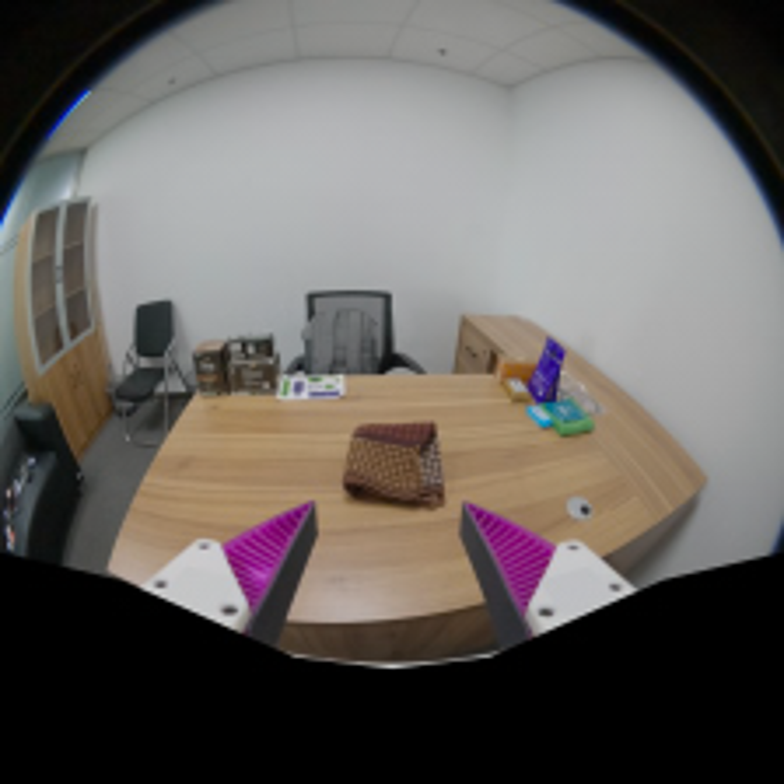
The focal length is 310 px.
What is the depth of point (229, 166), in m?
1.292
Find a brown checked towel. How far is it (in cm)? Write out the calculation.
Location: (386, 460)
Opposite edges: (348, 465), (439, 465)
Size in the image = 439 - 348 = 91 px
Real size: about 17.7 cm
Distance = focal length * real size / size in the image = 310 * 17.7 / 91 = 60.3 cm
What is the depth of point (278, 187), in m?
1.456
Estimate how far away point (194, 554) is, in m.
0.080
